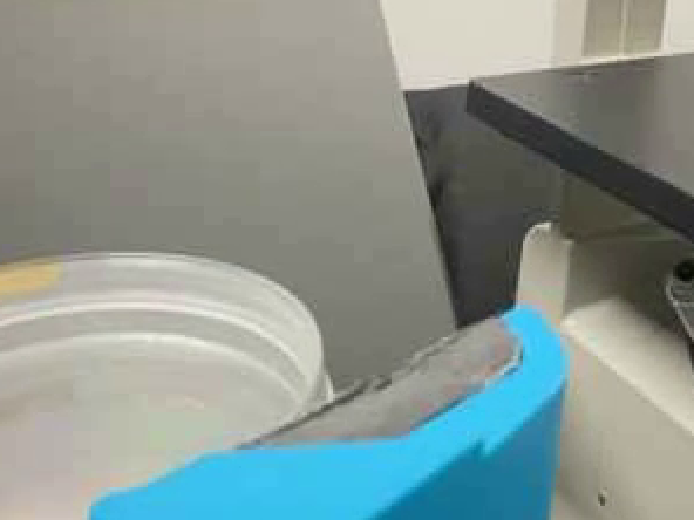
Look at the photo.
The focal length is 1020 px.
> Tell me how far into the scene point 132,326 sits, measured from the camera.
0.223 m.
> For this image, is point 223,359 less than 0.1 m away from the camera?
No.
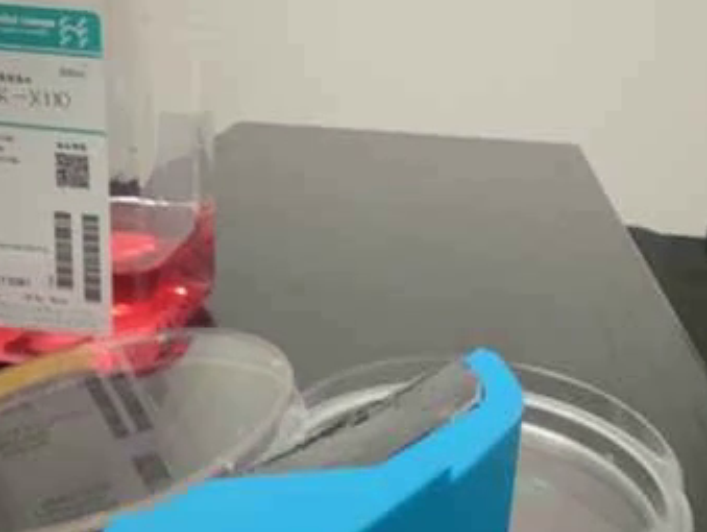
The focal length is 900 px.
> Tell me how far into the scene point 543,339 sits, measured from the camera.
0.307 m.
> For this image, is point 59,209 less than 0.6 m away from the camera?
Yes.
